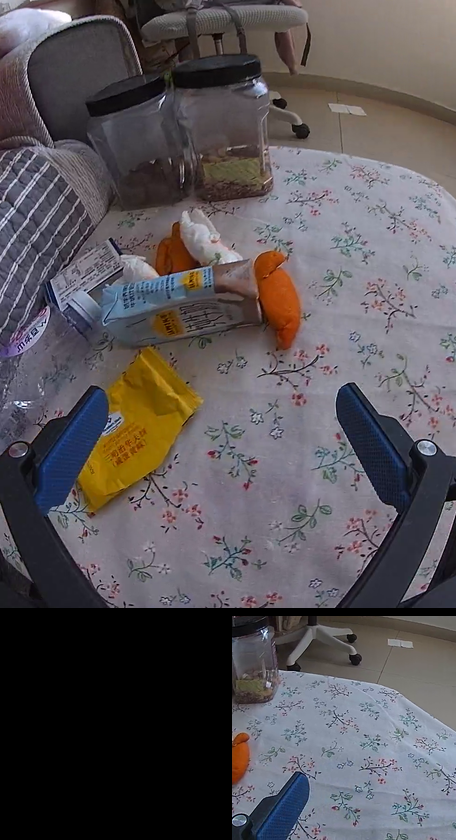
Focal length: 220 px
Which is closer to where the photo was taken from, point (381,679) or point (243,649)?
Point (243,649).
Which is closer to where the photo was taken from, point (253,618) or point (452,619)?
Point (253,618).
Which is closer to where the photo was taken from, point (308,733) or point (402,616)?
Point (308,733).
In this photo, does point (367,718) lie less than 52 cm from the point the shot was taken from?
Yes.
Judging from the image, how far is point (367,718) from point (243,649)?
About 26.7 cm.
